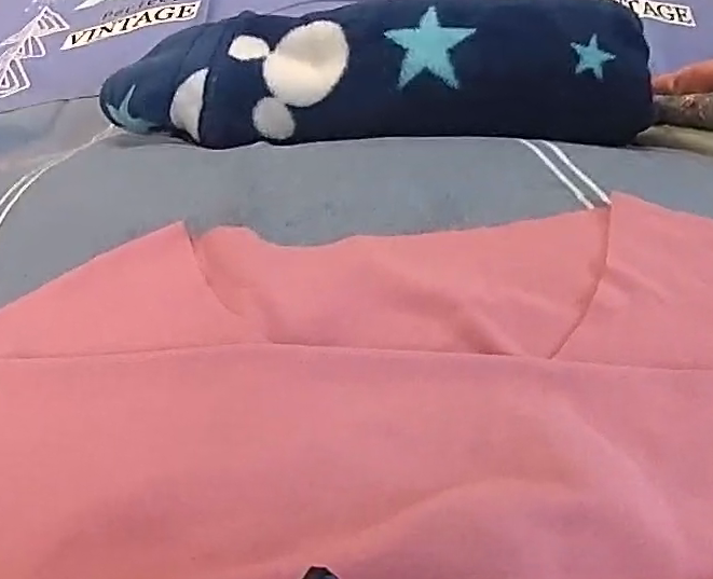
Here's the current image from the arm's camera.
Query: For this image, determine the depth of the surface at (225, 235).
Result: 26.1 cm.
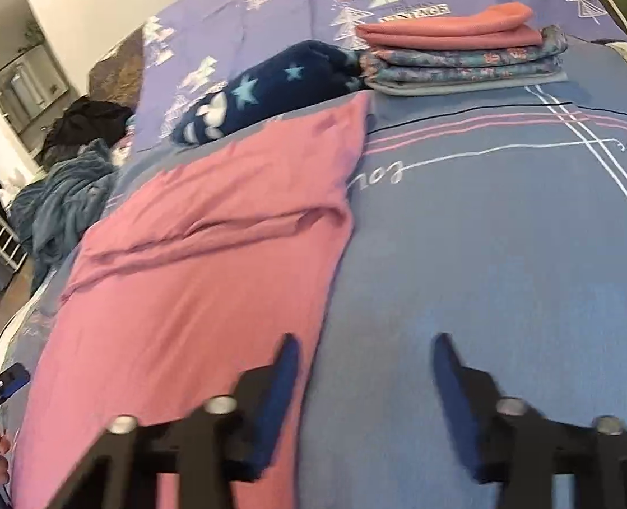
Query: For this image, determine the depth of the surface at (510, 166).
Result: 20.8 cm.
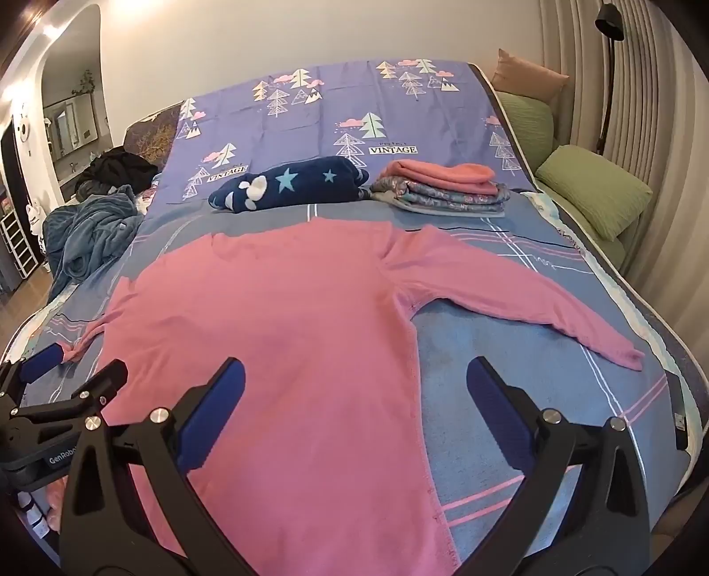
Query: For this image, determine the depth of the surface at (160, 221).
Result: 66.1 cm.
